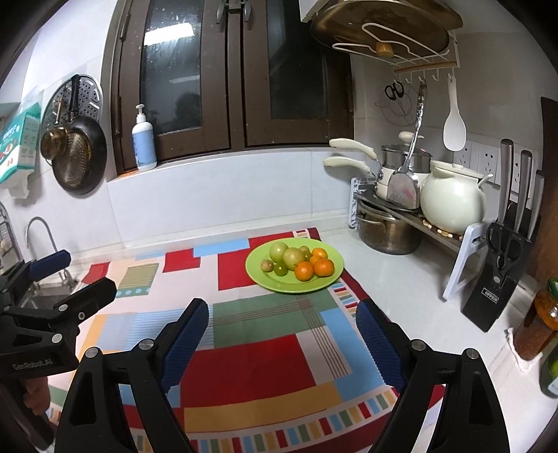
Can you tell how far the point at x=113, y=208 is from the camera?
Looks like 470 millimetres.
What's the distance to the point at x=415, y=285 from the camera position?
Approximately 405 millimetres.
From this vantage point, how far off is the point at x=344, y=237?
622 millimetres.
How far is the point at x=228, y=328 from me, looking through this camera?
Depth: 336 millimetres.
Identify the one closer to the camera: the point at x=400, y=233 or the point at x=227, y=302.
The point at x=227, y=302, it seems.
